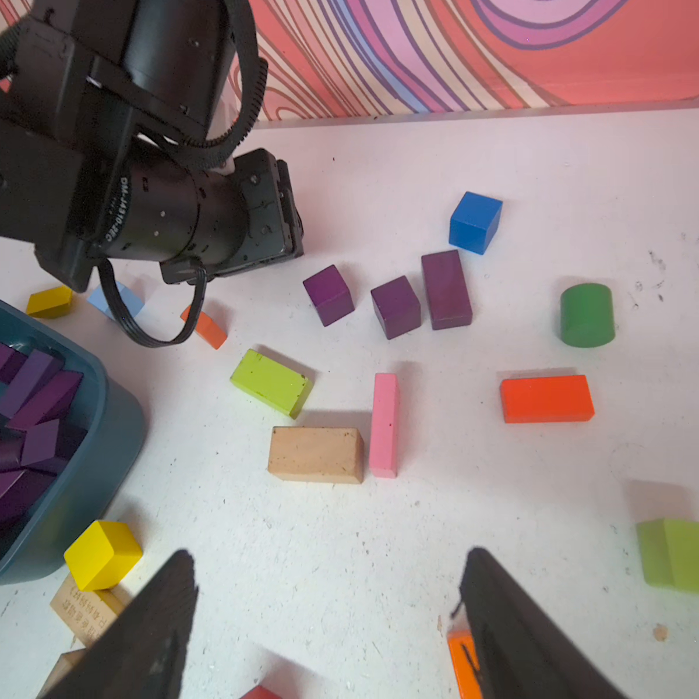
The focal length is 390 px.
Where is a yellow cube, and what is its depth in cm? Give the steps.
Pixel: (103, 554)
Edges: (80, 535), (123, 577)
Span in pixels = sqrt((123 - 80)^2 + (577 - 535)^2) = 60 px
Real span ≈ 4.1 cm
Depth = focal length * real span / span in pixels = 390 * 4.1 / 60 = 26.6 cm
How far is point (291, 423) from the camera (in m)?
0.305
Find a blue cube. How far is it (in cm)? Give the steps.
Pixel: (476, 216)
Edges: (452, 215), (496, 229)
Span in pixels = sqrt((496 - 452)^2 + (229 - 215)^2) = 46 px
Real span ≈ 3.5 cm
Depth = focal length * real span / span in pixels = 390 * 3.5 / 46 = 29.7 cm
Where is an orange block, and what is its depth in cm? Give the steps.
Pixel: (550, 399)
Edges: (546, 377), (548, 421)
Span in pixels = sqrt((548 - 546)^2 + (421 - 377)^2) = 44 px
Real span ≈ 2.8 cm
Depth = focal length * real span / span in pixels = 390 * 2.8 / 44 = 24.8 cm
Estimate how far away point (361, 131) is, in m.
0.434
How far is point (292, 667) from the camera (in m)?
0.237
